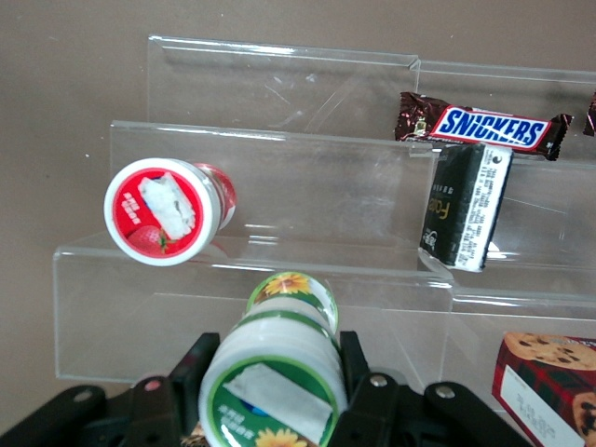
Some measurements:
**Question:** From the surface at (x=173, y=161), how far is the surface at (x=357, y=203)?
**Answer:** 204 millimetres.

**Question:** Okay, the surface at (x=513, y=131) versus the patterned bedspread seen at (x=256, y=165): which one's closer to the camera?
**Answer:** Not in this picture.

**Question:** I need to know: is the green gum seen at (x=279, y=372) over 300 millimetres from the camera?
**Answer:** Nope.

